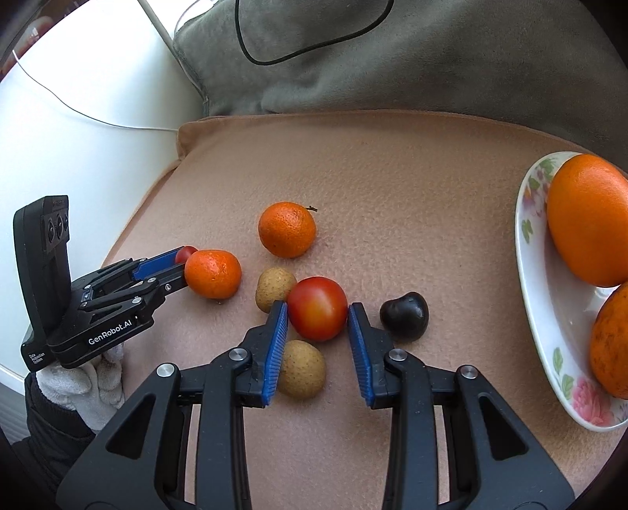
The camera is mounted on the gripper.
I'd like to know the width of the red tomato near (317, 301). Reply in plain English.
Probably around 2.9 cm.

Estimate the distance that separates the red tomato near (317, 301) and the tan round fruit near (302, 376). Reply in plain English.
I'd say 3.6 cm.

Depth estimate for the tan round fruit near (302, 376), please. Reply in plain English.
Approximately 9.8 cm.

